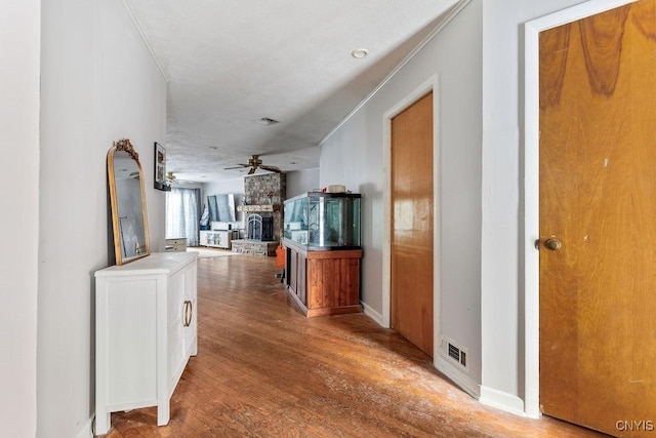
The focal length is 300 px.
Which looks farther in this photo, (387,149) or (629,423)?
(387,149)

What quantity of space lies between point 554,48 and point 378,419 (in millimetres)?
2175

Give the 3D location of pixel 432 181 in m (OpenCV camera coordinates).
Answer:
(0.80, -0.29, 2.33)

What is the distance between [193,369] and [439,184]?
219cm

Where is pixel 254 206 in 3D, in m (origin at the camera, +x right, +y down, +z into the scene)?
(-2.24, -0.38, 9.20)

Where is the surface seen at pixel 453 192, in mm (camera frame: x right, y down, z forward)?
(850, -180, 2037)

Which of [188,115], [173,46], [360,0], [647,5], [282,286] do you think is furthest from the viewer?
[282,286]

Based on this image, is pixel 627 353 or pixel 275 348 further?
pixel 275 348

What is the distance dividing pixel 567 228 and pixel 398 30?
5.57ft

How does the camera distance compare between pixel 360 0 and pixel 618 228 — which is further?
pixel 360 0

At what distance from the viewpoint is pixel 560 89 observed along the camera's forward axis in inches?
62.4

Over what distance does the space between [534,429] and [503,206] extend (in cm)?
116

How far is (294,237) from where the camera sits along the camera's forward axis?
4277 mm

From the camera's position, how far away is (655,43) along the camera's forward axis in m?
1.37

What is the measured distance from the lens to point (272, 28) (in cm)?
212

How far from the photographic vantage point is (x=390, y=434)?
58.4 inches

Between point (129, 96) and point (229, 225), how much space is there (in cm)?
880

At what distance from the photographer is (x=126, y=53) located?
1.89 m

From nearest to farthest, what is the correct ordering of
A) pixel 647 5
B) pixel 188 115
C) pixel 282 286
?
1. pixel 647 5
2. pixel 188 115
3. pixel 282 286

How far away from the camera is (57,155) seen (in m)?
1.24

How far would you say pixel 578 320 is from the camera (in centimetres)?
154

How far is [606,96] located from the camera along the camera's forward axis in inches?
58.3

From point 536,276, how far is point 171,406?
2.15m
